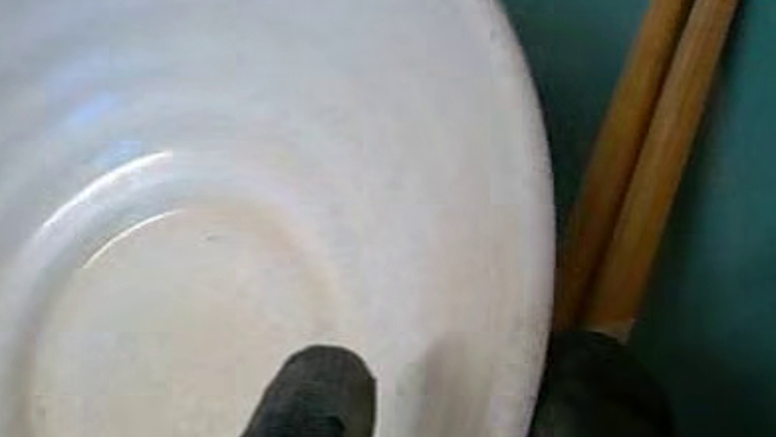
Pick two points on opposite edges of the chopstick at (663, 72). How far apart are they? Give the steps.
Physical size ~ 1.4 cm
Edge pixels: (630, 62), (709, 88)
Size in the image = sqrt((709 - 630)**2 + (88 - 62)**2) = 83 px
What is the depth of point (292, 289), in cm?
14.4
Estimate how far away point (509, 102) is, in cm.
8.7
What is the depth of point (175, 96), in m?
0.157
